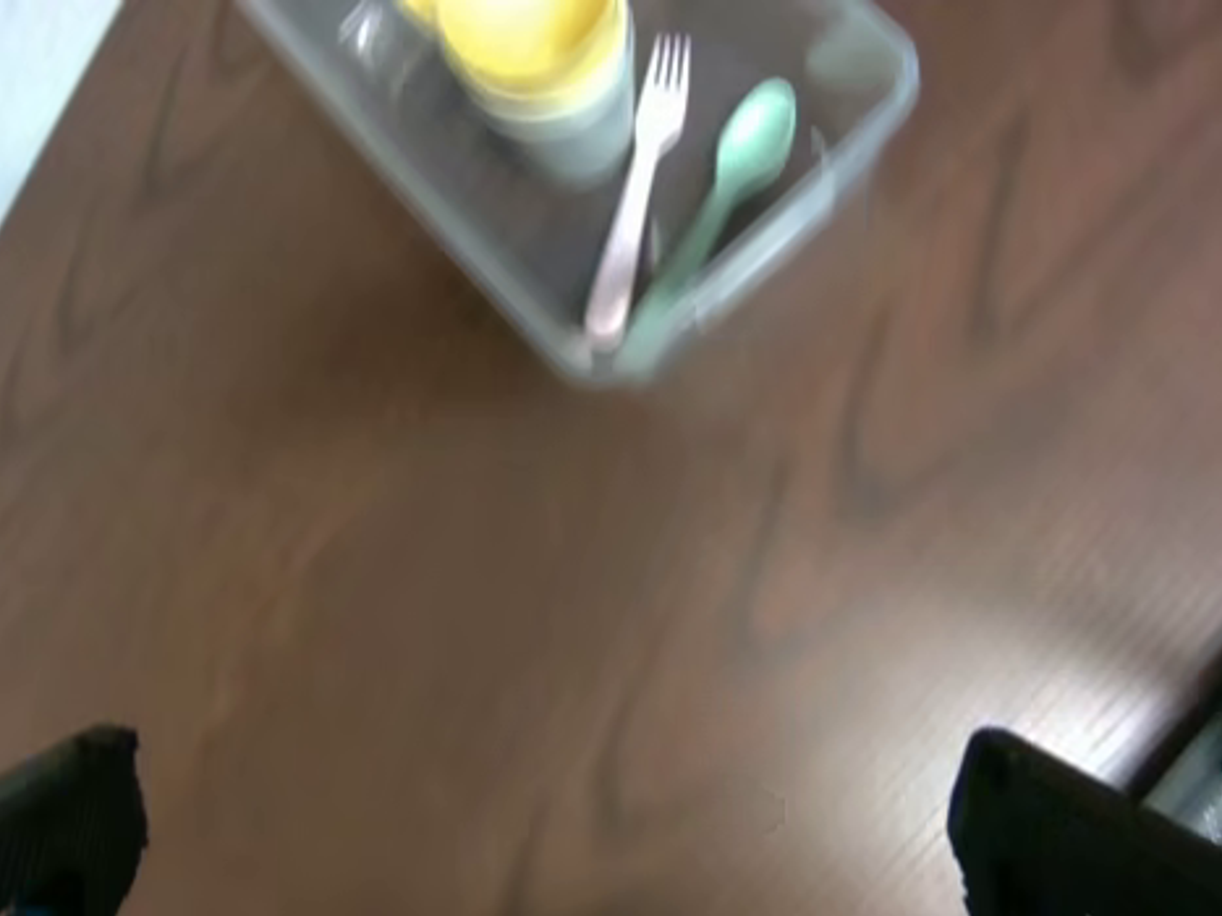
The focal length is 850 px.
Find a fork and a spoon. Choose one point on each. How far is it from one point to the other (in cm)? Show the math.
Fork: at (660, 121), depth ≈ 45.2 cm
Spoon: at (757, 134), depth ≈ 43.5 cm
Gap across the image ≈ 4.9 cm
Depth gap = 45.2 − 43.5 = 1.7 cm
Total distance = √(gap across the image² + depth gap²) = √(4.9² + 1.7²) = 5.2 cm
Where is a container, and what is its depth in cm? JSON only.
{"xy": [519, 226], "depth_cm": 47.5}
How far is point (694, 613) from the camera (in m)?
0.434
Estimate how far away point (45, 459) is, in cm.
56.8
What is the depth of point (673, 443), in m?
0.443
